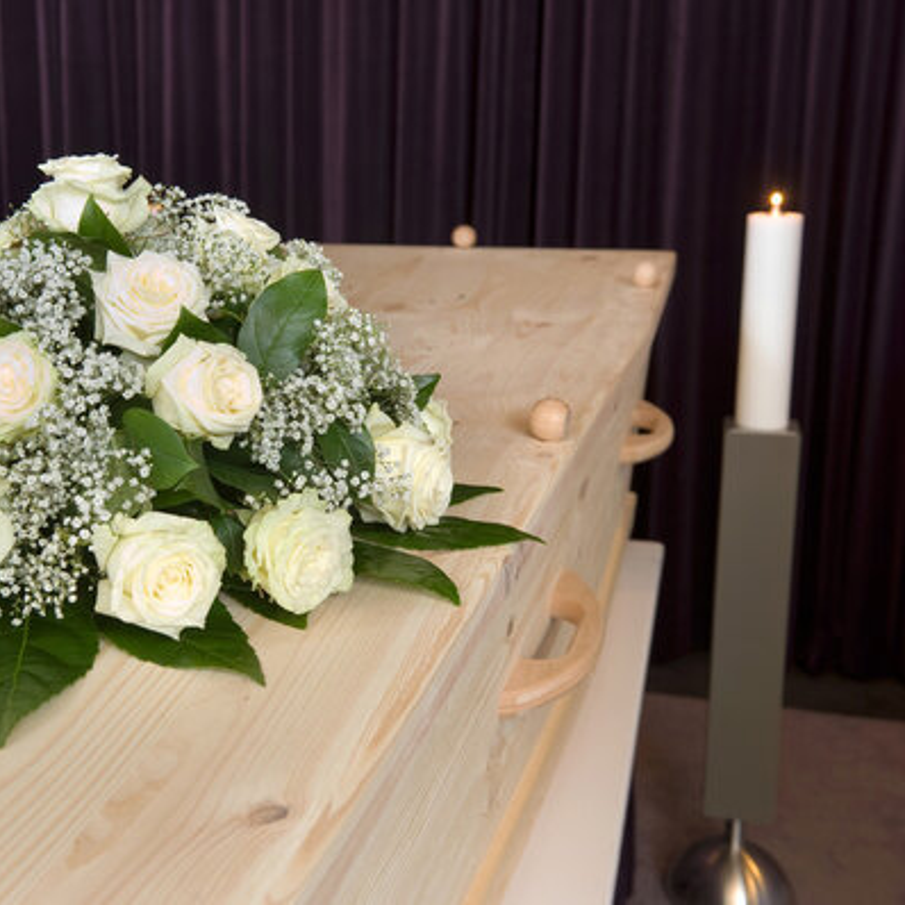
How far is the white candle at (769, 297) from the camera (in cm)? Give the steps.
Edges: (776, 192), (761, 432)
Real size ≈ 29.4 cm
Size in pixels = √((776 - 761)² + (432 - 192)²) = 240 px
Focal length ≈ 1350 px
Depth = focal length × real size / size in pixels = 1350 × 29.4 / 240 = 165.4 cm
